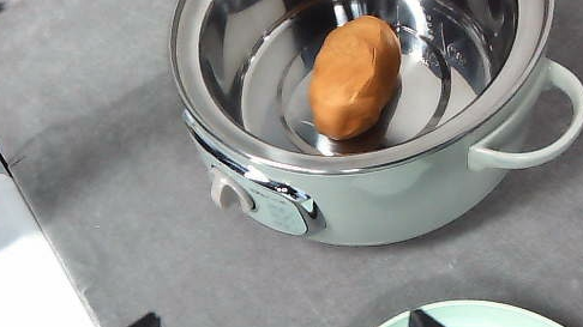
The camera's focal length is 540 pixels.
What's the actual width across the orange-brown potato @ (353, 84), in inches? about 2.4 inches
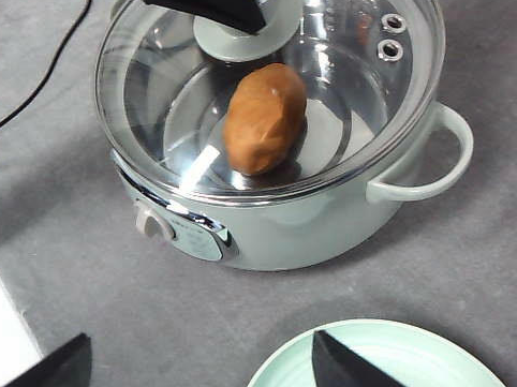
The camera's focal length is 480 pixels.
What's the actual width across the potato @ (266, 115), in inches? about 2.3 inches
